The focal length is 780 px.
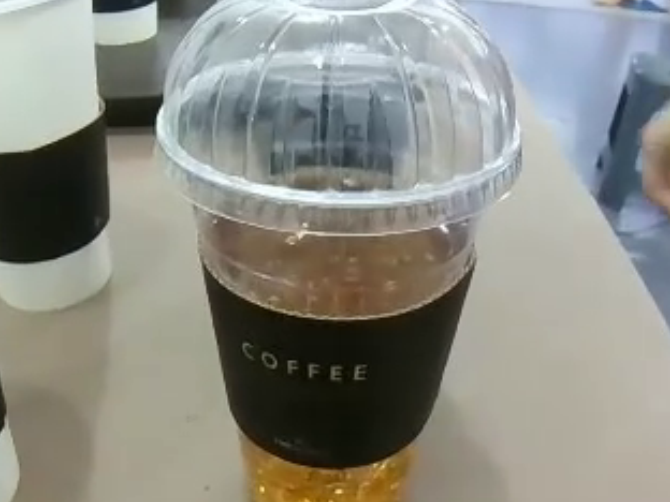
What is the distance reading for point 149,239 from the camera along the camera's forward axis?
0.414 m

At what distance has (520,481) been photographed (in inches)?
11.10

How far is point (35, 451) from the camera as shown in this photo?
285 millimetres

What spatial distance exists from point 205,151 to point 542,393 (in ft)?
0.694

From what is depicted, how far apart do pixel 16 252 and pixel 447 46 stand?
0.247 meters

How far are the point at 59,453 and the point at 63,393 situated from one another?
0.116ft

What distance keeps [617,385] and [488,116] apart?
203mm

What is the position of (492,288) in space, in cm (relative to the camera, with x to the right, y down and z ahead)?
(7.9, 1.8, 38.6)

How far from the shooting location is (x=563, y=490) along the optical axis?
0.278 m

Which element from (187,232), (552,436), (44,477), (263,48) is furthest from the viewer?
(187,232)

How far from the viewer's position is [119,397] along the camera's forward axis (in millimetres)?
313

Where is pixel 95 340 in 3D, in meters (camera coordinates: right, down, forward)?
(-0.110, 0.040, 0.345)

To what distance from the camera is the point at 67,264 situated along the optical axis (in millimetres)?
353

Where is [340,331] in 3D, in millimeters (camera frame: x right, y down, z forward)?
(1, 19, 185)

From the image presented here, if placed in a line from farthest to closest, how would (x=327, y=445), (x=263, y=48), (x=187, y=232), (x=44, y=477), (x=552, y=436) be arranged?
1. (x=187, y=232)
2. (x=552, y=436)
3. (x=44, y=477)
4. (x=327, y=445)
5. (x=263, y=48)

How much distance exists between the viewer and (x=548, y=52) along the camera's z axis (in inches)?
135.53

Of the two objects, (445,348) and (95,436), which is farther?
(95,436)

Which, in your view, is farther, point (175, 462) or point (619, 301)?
point (619, 301)

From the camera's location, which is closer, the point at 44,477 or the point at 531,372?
the point at 44,477

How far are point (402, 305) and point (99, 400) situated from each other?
0.581 ft

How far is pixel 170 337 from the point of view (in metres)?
0.346

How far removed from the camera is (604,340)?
0.355 m

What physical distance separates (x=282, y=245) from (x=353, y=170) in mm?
24
